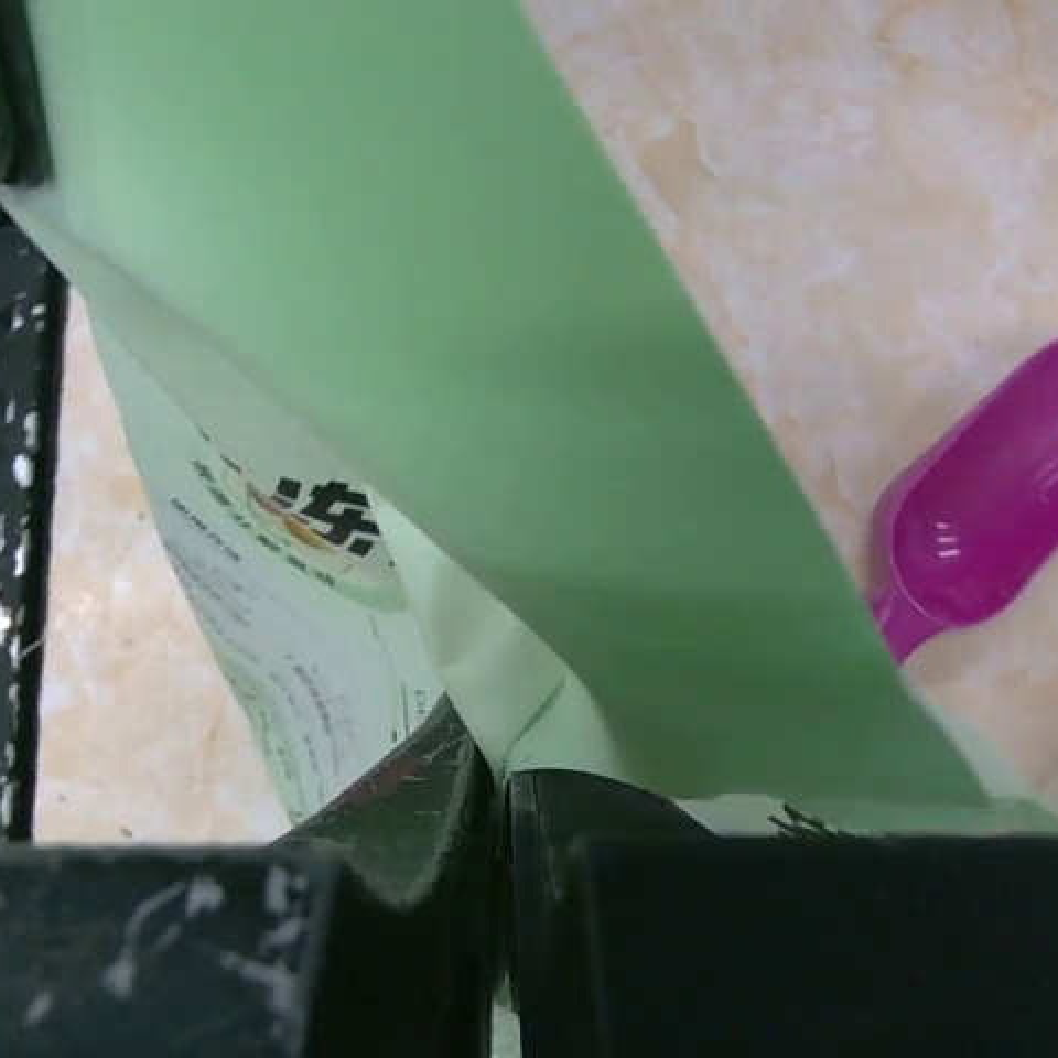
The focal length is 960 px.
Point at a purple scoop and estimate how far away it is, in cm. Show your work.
Location: (1001, 490)
Opposite edges: (947, 435), (1052, 550)
Size in the image = √((1052 - 947)² + (550 - 435)²) = 156 px
True size ≈ 5.8 cm
Distance = focal length × true size / size in the image = 960 × 5.8 / 156 = 35.7 cm
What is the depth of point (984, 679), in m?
0.375
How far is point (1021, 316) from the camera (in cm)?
39.4
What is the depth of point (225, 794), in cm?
35.6
